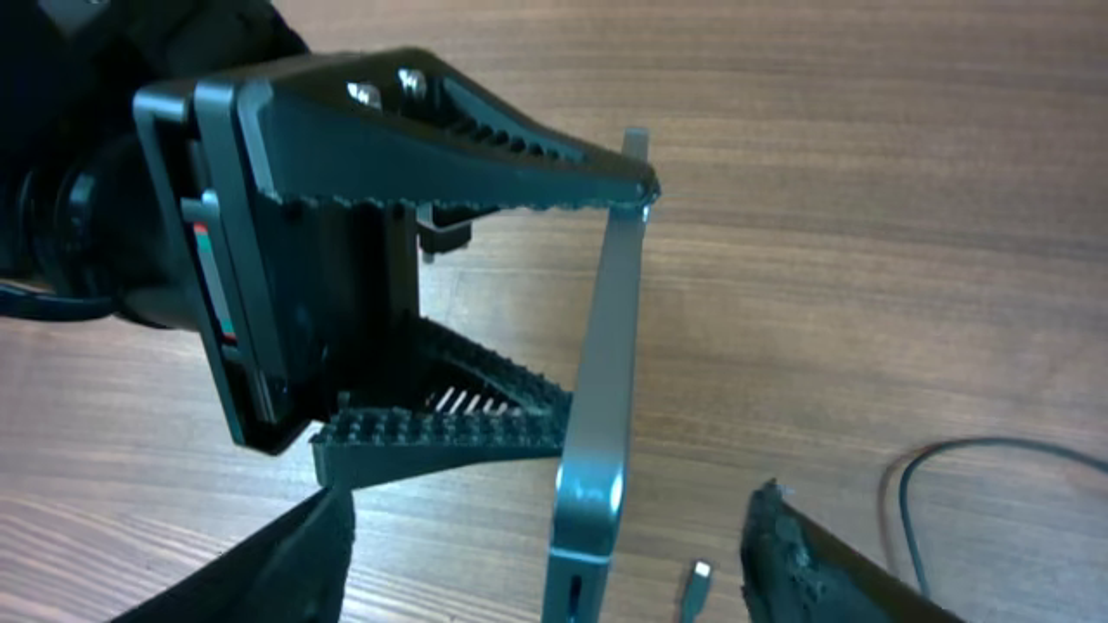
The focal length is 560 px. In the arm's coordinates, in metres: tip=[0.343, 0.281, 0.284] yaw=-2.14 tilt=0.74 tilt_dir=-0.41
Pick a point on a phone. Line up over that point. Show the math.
Phone: at (596, 362)
Where the gripper would land: (614, 493)
Gap right in the picture ≈ 0.010 m, ignoring height (the point only appears left of the landing spot because of the viewpoint)
Gap up in the picture ≈ 0.021 m
Picture right, in the arm's axes = (cos(yaw), sin(yaw)) = (cos(-2.14), sin(-2.14)) = (-0.539, -0.842)
Picture up, in the arm's axes = (-sin(yaw), cos(yaw)) = (0.842, -0.539)
Move = gap right × picture right + gap up × picture up = 0.010 × (-0.539, -0.842) + 0.021 × (0.842, -0.539) = (0.012, -0.020) m
Goal = tip + move = (0.343, 0.281) + (0.012, -0.020) = (0.355, 0.261) m
Distance to move = √(0.012² + (-0.020)²) = 0.023 m
Lined up before moving (within 0.02 m)? 0.023 ≥ 0.02, so no
